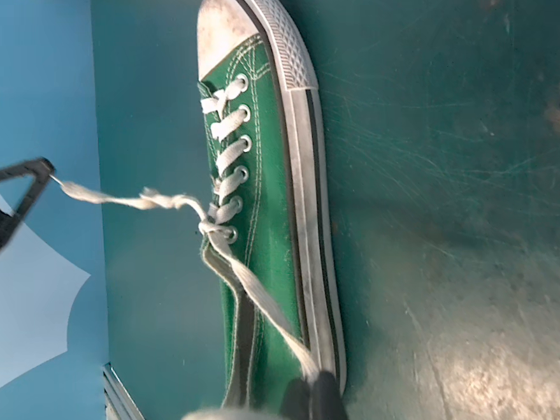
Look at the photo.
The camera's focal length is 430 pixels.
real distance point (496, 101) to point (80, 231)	80 cm
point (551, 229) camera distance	15 cm
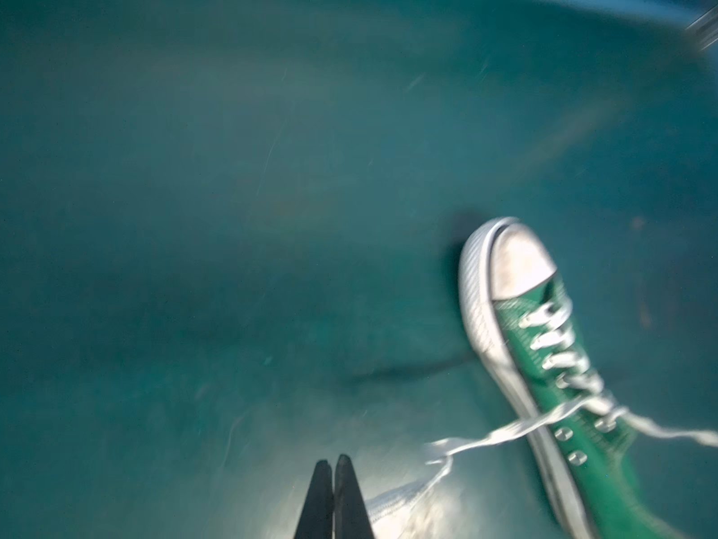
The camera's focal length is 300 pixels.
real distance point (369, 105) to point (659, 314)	37 cm
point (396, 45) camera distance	30 cm
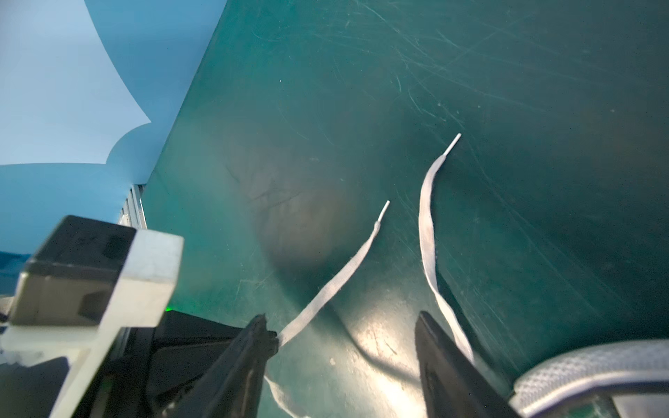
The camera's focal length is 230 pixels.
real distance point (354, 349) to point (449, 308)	8 cm
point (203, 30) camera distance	43 cm
